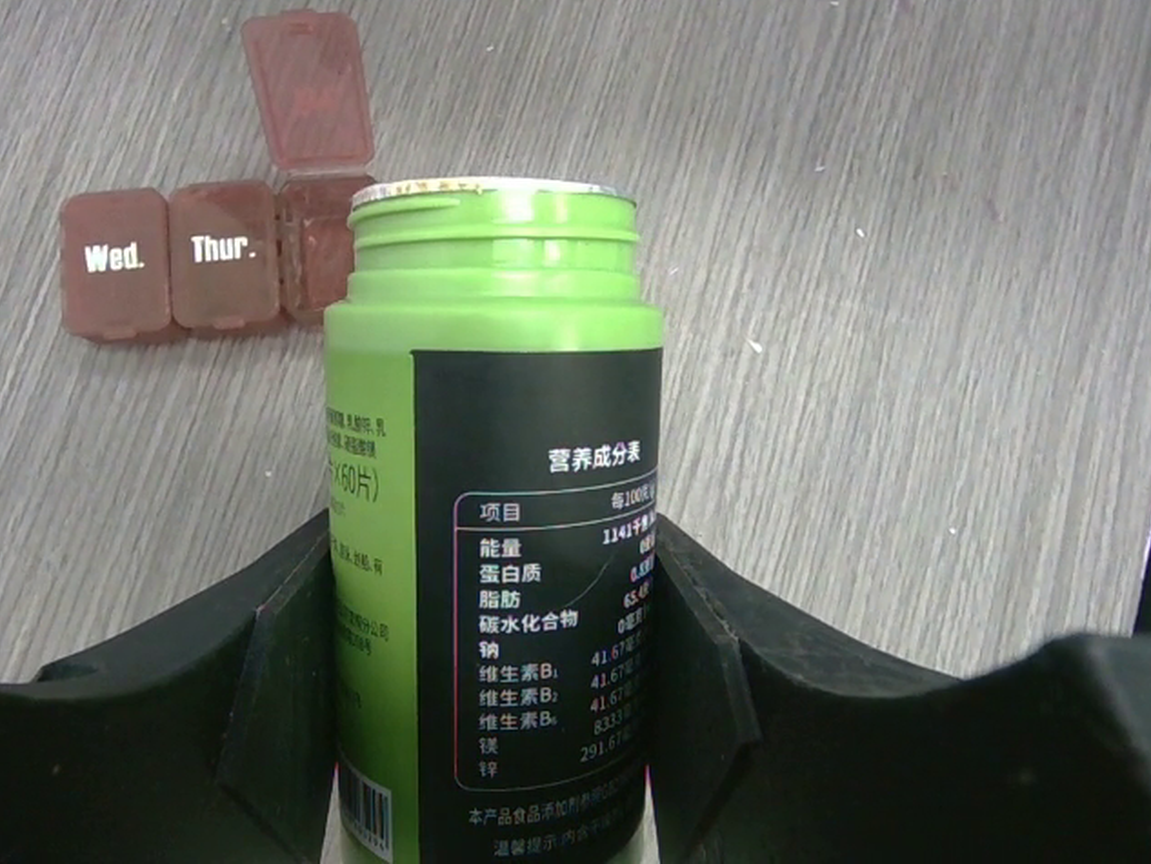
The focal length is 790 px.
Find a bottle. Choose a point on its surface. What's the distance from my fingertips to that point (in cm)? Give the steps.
Where the fingertips would meet: at (488, 525), depth ≈ 14.9 cm
Bottle: at (491, 331), depth ≈ 9.2 cm
Forward = object depth - fingertip depth = 9.2 - 14.9 = -5.7 cm
Right of the fingertips ≈ 0.2 cm
Down from the fingertips ≈ -3.0 cm
Straight-line distance = √(forward² + right² + down²) = √((-5.7)² + 0.2² + (-3.0)²) = 6.4 cm
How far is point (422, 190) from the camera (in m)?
0.096
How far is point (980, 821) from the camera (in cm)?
4.5
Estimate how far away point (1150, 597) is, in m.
0.225
